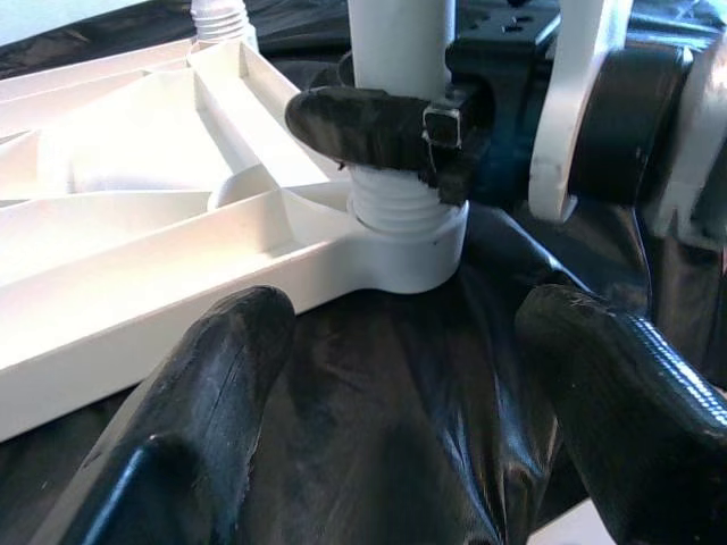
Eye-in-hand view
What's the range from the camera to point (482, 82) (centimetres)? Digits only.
13.4
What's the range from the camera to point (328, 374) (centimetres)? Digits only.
18.5
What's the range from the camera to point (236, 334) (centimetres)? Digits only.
7.6
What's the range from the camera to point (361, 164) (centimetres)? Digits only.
15.7
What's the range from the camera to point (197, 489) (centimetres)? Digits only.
6.0
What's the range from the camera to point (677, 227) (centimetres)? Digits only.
12.8
